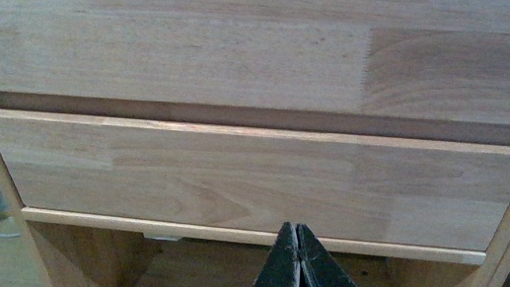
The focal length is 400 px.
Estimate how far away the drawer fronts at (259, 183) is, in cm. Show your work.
Physical size ≈ 53.6 cm
Endpoints: (6, 165), (508, 202)
Apparent size = √((508 - 6)² + (202 - 165)²) = 503 px
Depth = focal length × physical size / apparent size = 400 × 53.6 / 503 = 42.6 cm
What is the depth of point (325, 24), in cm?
31.2
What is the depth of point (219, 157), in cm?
39.6
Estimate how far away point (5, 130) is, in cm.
40.9
